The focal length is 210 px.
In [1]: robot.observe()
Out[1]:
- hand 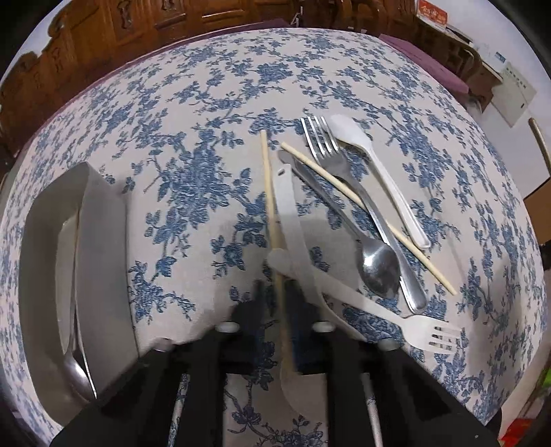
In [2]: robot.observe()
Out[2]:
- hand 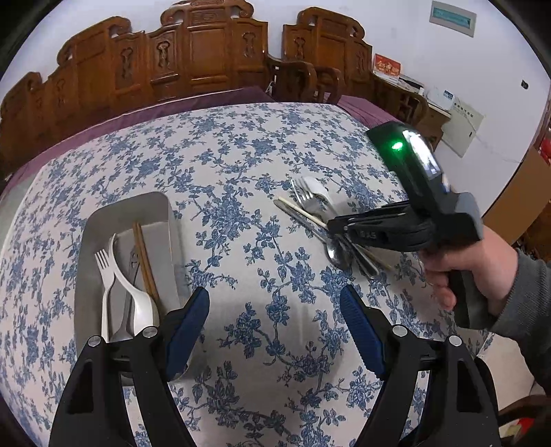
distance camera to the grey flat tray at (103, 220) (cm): 20.9
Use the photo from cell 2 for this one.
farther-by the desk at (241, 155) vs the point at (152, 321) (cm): 20.8
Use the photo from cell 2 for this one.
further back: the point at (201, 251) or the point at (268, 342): point at (201, 251)
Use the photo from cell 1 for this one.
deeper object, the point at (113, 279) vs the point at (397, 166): point at (397, 166)
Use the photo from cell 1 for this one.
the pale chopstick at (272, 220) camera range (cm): 14.6
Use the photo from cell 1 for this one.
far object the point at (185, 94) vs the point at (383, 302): point at (185, 94)
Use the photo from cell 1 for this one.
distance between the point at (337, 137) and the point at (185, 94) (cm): 19.7
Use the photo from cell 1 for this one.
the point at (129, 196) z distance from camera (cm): 15.7
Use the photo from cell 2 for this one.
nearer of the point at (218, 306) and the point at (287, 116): point at (218, 306)
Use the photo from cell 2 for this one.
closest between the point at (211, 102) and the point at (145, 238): point at (145, 238)
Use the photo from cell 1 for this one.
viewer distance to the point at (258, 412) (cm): 10.0
